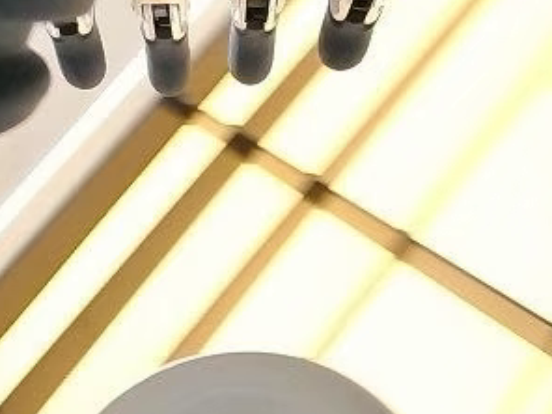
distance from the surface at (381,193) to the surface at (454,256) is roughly 0.137m
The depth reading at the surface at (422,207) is 0.913m.
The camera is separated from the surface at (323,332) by 0.874m.
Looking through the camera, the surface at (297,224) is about 0.938m away.
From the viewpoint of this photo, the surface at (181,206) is 0.979m away.
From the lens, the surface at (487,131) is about 0.933m away.
